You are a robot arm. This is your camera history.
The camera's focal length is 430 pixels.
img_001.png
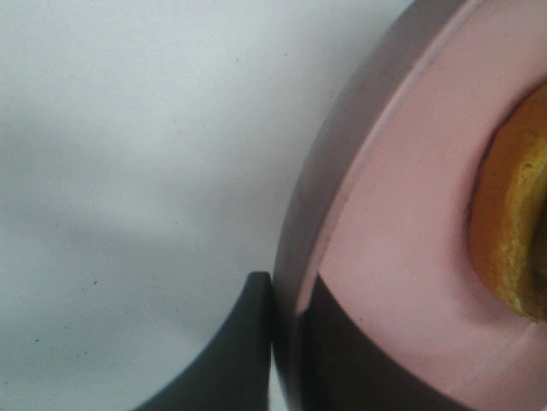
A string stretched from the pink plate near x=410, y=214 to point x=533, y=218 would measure 3.9 cm.
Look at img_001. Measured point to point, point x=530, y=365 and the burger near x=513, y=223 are 6.9 cm apart.
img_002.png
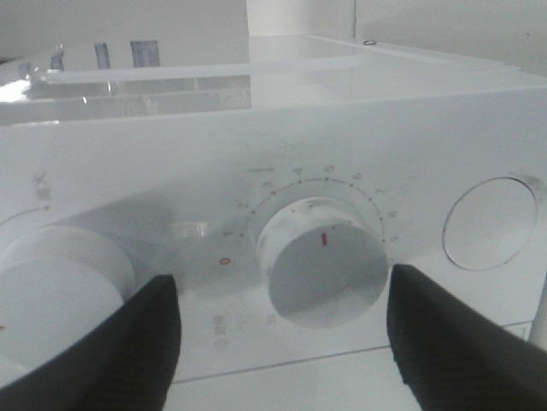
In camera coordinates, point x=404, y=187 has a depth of 13.4 cm.
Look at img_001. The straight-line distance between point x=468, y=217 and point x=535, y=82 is 4.7 cm.
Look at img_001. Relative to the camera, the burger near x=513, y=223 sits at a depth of 13.5 cm.
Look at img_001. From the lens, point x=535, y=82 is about 13.2 cm away.
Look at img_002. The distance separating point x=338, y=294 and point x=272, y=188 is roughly 3.7 cm.
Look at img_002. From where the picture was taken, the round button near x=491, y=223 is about 14.5 cm away.
